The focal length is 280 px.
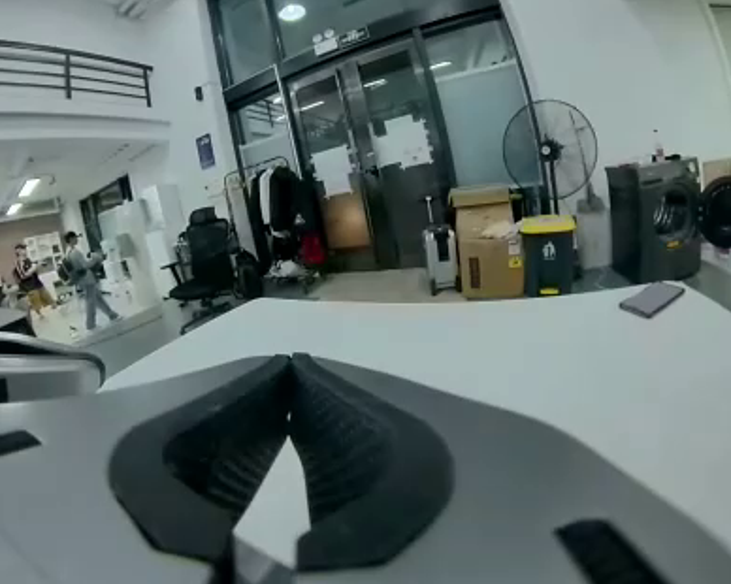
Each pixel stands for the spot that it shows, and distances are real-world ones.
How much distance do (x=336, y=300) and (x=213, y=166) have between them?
2.368 metres

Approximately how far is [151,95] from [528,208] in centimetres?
539.9

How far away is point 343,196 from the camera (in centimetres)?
315.4

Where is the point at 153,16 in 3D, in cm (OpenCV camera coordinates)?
(-317.5, -423.2, 227.6)

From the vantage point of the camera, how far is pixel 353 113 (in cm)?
273.0

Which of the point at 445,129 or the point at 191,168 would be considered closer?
the point at 445,129

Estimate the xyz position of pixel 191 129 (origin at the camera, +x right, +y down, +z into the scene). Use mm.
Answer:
(-2330, -2158, 2947)

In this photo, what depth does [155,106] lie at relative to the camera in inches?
115.53

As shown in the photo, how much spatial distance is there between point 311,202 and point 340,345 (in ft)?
8.826

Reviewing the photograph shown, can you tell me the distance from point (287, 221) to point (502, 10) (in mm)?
3114

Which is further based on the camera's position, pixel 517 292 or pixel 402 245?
pixel 402 245

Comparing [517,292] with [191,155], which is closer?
[517,292]

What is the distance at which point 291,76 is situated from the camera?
8.703 feet

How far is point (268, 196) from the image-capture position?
2678 millimetres

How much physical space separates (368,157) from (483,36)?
1.761m

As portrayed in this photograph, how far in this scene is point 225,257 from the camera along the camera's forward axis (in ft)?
7.987

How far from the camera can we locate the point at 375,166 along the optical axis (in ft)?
9.567

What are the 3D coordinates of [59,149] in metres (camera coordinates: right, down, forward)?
(-3.959, -1.643, 2.049)

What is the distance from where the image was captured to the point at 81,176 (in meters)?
3.392

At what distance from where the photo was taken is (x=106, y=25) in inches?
68.93

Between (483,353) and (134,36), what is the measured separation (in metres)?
5.529
